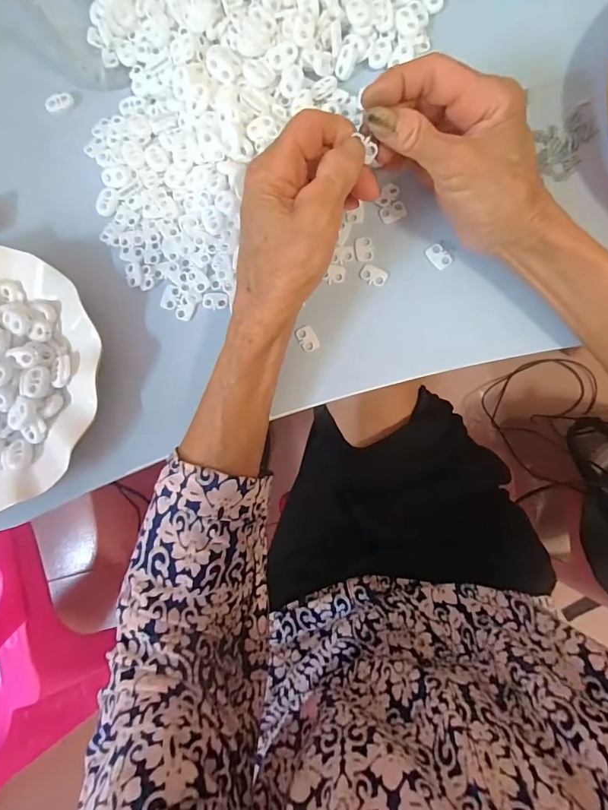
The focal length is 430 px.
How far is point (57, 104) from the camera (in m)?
0.338
